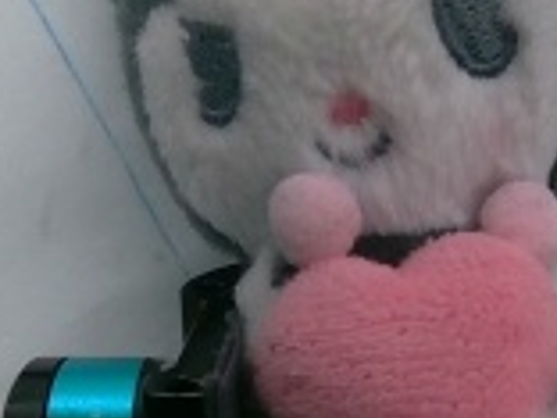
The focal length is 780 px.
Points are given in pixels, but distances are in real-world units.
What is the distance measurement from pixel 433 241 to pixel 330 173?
12mm

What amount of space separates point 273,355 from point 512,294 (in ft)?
0.07

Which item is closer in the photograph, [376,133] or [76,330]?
[376,133]

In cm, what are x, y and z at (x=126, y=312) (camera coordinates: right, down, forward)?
(-2.4, 1.7, 12.6)

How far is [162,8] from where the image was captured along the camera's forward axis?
0.301 feet

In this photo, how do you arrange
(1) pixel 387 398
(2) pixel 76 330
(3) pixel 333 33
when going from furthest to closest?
1. (2) pixel 76 330
2. (3) pixel 333 33
3. (1) pixel 387 398

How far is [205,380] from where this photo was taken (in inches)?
2.68

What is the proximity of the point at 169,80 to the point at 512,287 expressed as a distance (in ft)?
0.15

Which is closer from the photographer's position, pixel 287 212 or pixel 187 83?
pixel 287 212

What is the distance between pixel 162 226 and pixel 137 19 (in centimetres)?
4.3

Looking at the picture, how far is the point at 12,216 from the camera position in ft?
0.43

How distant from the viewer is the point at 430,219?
70 millimetres

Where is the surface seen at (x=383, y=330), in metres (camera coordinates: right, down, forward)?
(0.009, 0.010, 0.061)

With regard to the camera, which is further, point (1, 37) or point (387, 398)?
point (1, 37)

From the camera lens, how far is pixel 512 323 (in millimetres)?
62

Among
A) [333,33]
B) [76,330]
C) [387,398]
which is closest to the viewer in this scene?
[387,398]

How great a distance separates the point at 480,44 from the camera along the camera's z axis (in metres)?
0.08

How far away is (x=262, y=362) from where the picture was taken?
6.4cm

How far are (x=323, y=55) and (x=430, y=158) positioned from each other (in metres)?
0.02

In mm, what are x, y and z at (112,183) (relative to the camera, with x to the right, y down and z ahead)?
(-27, -4, 132)

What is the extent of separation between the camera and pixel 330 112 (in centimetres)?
8.1

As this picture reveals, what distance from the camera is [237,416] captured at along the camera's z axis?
7.1cm
